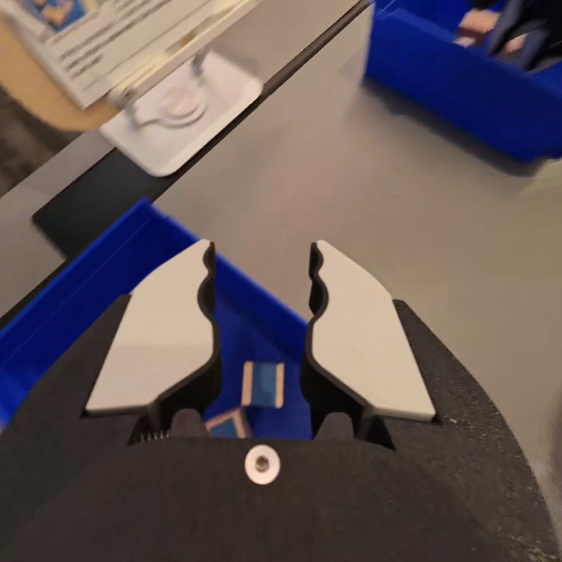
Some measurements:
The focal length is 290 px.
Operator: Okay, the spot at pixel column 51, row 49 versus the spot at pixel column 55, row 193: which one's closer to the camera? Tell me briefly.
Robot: Looks like the spot at pixel column 51, row 49.
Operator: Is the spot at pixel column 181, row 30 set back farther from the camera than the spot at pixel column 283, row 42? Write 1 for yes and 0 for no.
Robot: 0
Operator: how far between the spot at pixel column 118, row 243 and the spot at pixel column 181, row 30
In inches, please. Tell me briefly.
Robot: My estimate is 8.9 in.
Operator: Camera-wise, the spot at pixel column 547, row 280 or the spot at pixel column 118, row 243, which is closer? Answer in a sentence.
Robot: The spot at pixel column 118, row 243 is closer to the camera.
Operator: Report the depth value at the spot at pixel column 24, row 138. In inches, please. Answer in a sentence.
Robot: The camera is 51.1 in from the spot at pixel column 24, row 138.
